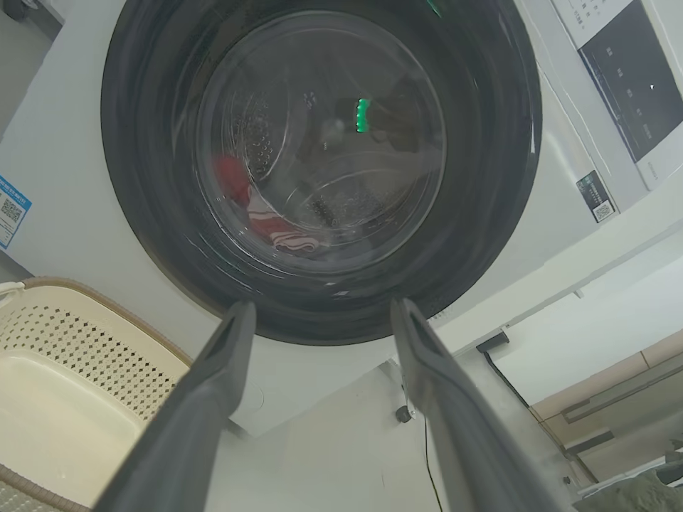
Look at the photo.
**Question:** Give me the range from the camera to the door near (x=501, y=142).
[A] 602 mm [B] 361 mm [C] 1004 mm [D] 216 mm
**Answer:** [B] 361 mm

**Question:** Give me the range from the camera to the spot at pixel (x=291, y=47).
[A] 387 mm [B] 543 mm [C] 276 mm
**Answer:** [A] 387 mm

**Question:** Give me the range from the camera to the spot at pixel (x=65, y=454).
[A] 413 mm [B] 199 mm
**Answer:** [A] 413 mm

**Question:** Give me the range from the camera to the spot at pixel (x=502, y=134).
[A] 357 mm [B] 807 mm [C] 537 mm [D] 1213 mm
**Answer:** [A] 357 mm

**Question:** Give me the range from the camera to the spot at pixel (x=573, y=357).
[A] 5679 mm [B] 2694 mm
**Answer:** [B] 2694 mm

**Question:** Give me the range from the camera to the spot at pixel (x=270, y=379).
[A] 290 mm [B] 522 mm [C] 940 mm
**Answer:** [B] 522 mm

